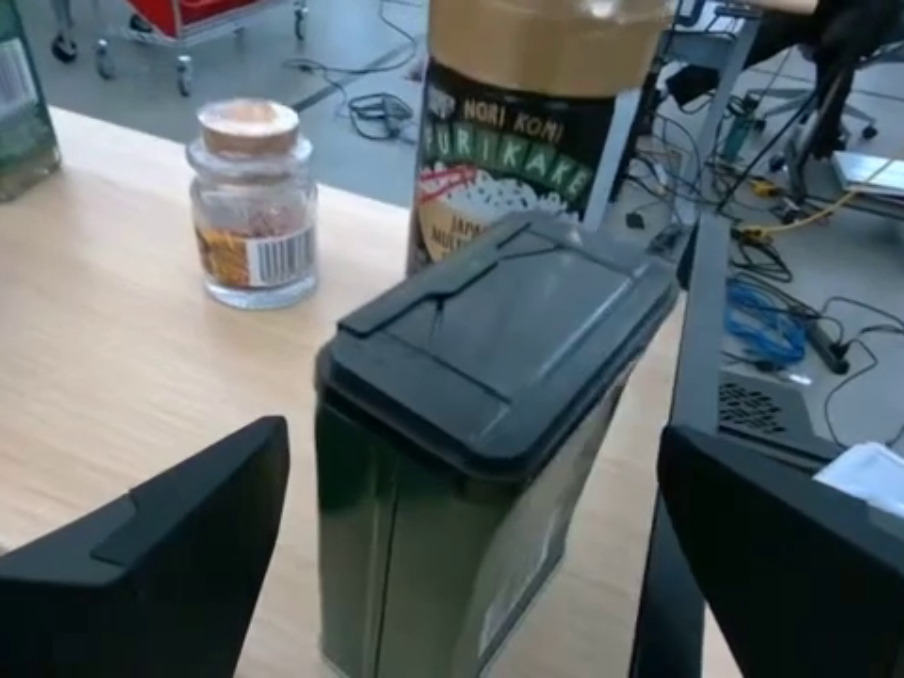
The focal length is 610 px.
Hey, is the dark box at (x=484, y=434) within 8 centimetres of your fingertips right now? Answer yes or no.
yes

